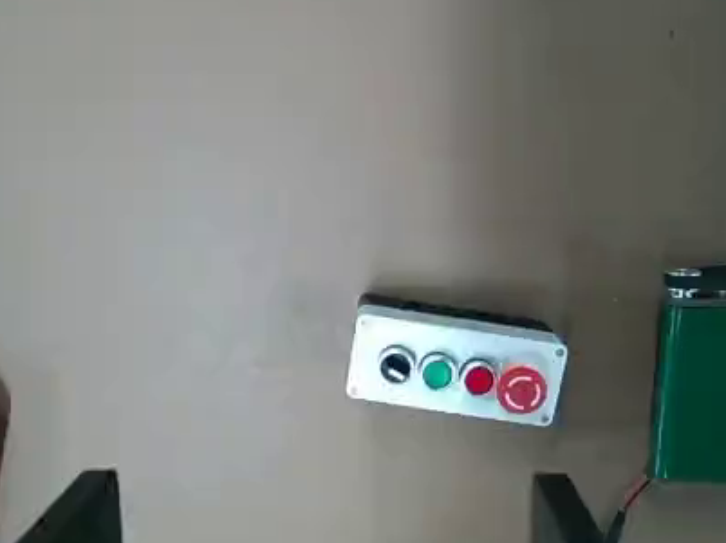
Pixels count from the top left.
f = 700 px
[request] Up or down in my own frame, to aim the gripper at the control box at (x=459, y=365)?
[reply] down
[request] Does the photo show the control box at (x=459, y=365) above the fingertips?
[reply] yes
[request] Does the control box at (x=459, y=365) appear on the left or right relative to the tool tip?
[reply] right
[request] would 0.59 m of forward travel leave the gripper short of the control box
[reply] no
